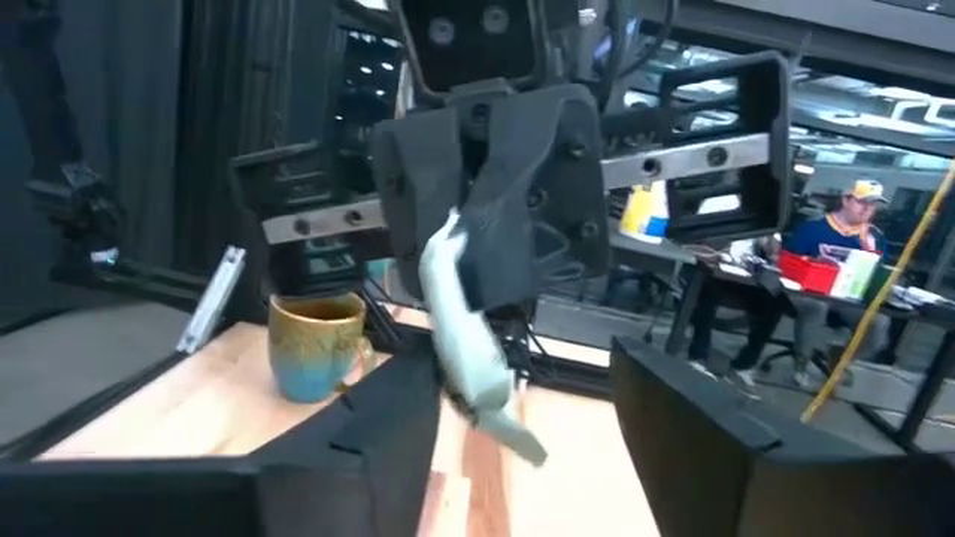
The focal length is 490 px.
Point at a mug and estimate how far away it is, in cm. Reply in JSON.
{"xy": [320, 345], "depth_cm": 49.3}
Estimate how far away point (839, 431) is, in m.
2.698
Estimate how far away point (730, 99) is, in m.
0.156
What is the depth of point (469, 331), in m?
0.095
